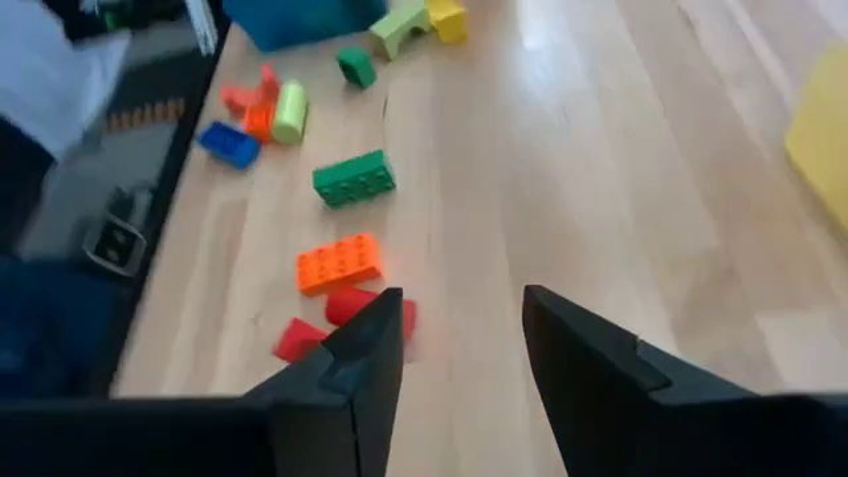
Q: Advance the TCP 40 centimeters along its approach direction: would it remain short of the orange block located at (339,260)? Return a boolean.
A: false
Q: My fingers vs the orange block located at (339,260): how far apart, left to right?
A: left 7.5 centimeters
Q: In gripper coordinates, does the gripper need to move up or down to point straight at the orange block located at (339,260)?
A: down
